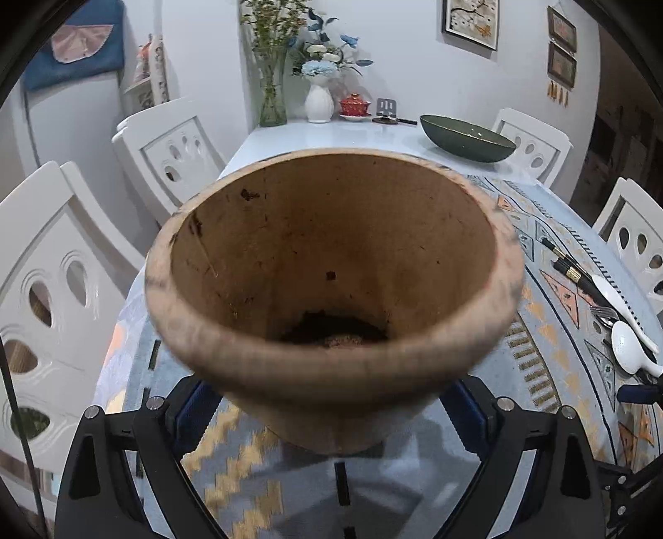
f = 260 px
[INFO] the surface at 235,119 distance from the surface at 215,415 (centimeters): 78.8
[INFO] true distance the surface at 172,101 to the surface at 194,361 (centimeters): 61.7
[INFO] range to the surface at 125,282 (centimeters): 27.3
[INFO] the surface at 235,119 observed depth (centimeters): 64.9
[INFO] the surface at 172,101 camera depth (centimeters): 39.3
